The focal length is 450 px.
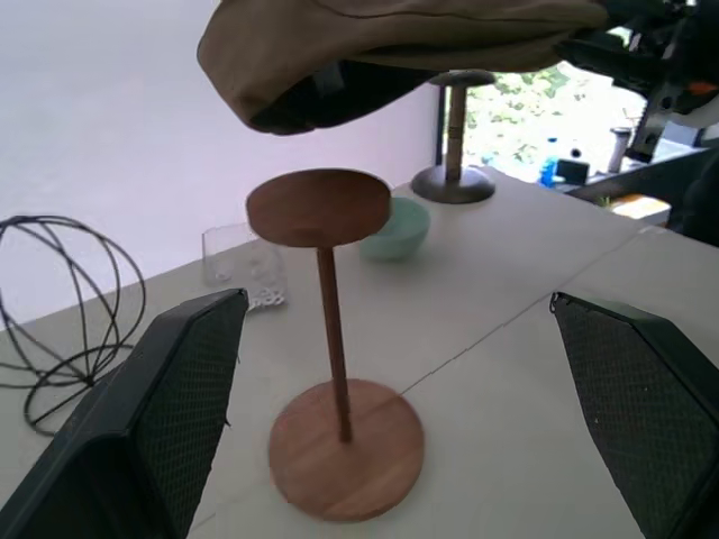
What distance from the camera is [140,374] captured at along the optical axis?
65 mm

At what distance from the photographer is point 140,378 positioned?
64 millimetres

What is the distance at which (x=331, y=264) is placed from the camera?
311 mm

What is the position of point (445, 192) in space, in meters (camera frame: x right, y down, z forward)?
(0.161, -0.145, 0.815)

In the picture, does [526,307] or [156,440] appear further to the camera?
[526,307]

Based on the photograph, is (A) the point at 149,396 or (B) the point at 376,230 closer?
(A) the point at 149,396

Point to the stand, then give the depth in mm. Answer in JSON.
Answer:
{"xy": [334, 326], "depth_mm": 334}

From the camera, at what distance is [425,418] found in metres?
0.429

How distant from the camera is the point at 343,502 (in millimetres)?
358

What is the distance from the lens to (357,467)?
1.250ft

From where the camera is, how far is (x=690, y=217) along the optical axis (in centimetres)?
74.0

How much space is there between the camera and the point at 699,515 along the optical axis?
0.203 ft

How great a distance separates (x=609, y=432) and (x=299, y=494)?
0.337 meters

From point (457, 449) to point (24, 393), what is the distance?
462 millimetres

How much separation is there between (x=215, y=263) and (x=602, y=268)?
55.5 cm

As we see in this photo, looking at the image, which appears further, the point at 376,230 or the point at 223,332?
the point at 376,230

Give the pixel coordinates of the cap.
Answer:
(383,44)

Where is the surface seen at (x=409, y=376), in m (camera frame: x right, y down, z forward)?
(0.055, 0.112, 0.471)

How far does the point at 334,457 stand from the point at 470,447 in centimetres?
12.3
